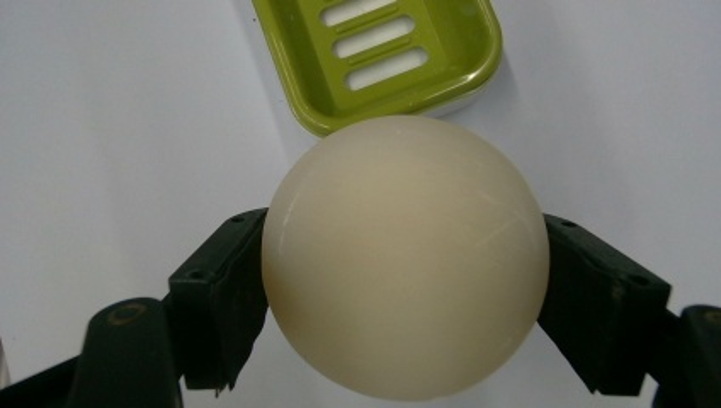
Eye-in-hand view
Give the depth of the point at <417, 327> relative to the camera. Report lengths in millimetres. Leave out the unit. 75
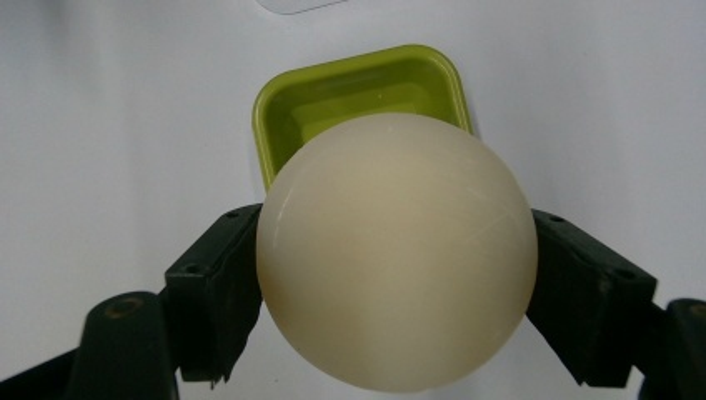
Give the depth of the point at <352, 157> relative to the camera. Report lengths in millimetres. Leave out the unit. 76
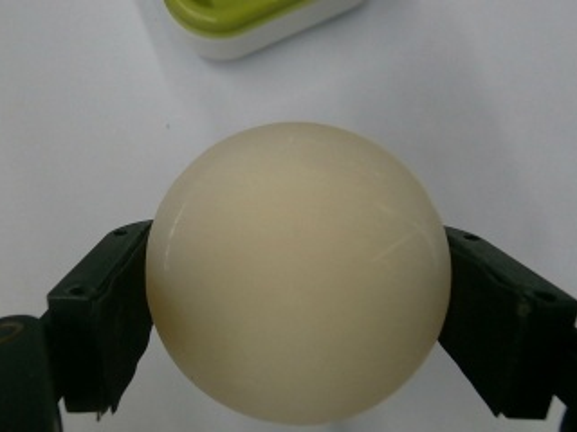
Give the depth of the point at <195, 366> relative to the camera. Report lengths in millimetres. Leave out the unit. 78
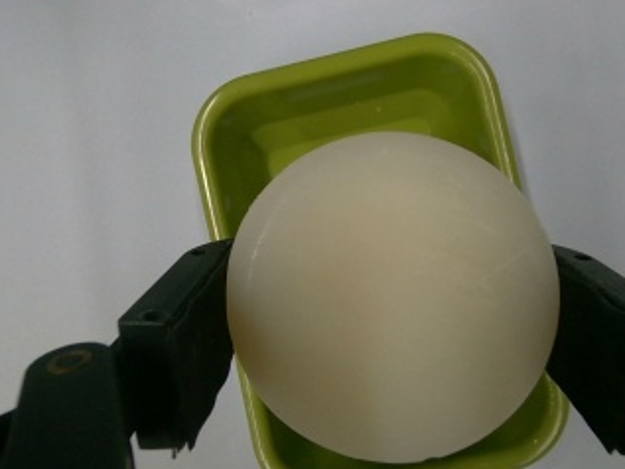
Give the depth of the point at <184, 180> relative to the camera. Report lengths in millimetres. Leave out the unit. 170
